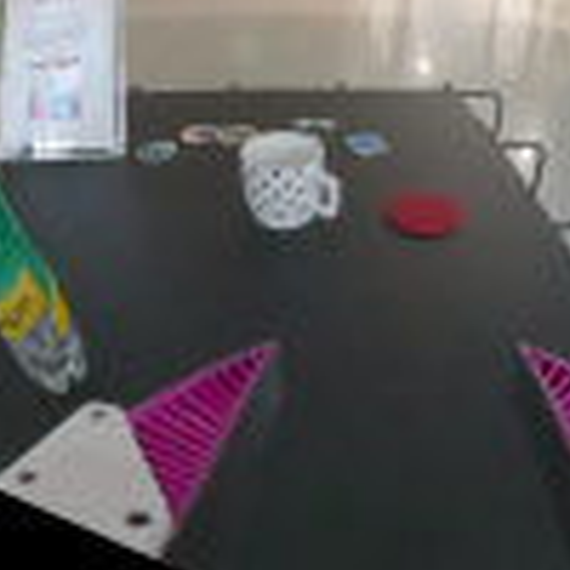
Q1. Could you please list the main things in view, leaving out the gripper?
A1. Mug, red disc, bottle, sign, stickers, table

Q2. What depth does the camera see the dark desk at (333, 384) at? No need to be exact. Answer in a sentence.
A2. From the viewpoint of this photo, the dark desk at (333, 384) is 400 millimetres away.

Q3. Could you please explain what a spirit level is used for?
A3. A spirit level is used to check whether a surface is perfectly horizontal or vertical.

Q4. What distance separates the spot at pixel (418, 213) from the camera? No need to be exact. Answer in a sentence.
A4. From the look of it, the spot at pixel (418, 213) is 570 millimetres from the camera.

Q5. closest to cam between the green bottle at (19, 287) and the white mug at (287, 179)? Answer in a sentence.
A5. Looking at the green bottle at (19, 287) and the white mug at (287, 179), what sits nearer the lens is the green bottle.

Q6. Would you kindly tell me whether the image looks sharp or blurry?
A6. Somewhat blurry

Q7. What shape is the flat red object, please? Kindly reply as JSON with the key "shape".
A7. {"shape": "round"}

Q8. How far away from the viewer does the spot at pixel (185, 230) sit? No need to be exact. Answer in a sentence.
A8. The spot at pixel (185, 230) lies at roughly 567 millimetres from the camera.

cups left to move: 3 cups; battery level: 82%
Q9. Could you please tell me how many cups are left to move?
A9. 3 cups

